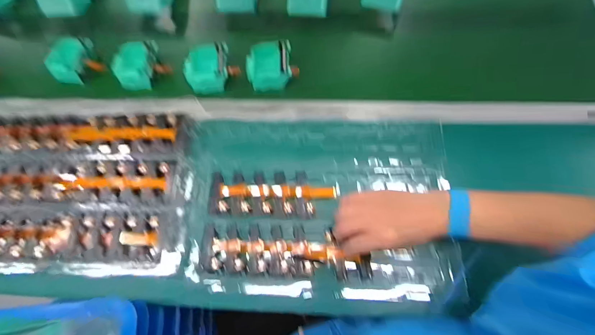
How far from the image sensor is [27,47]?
0.654m

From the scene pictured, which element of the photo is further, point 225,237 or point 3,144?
point 3,144

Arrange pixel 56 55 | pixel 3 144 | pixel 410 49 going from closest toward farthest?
1. pixel 3 144
2. pixel 56 55
3. pixel 410 49

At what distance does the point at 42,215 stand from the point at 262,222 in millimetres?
331

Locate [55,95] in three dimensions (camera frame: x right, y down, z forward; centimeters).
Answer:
(-59.4, -17.6, 67.6)

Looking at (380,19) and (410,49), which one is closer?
(380,19)

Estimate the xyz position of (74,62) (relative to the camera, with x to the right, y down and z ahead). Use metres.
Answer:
(-0.424, -0.201, 0.525)

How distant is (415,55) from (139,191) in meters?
0.834

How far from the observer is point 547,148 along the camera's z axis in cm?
60.9

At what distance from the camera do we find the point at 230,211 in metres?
0.419

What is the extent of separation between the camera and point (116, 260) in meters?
0.391

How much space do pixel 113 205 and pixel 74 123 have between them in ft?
0.559

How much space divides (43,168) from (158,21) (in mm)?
364

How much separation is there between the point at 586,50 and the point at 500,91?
17.3 cm

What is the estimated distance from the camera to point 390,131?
0.451 meters

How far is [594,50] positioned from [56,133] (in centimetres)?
104.5

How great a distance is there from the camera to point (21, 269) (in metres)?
0.405

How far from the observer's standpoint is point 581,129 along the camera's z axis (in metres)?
0.523

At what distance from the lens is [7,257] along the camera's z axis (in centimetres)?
39.8

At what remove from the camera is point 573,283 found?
25.8cm

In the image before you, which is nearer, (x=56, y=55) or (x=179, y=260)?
(x=179, y=260)

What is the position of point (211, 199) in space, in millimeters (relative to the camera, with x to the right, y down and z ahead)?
(-132, 49, 424)

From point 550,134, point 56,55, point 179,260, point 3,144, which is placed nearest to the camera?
point 179,260
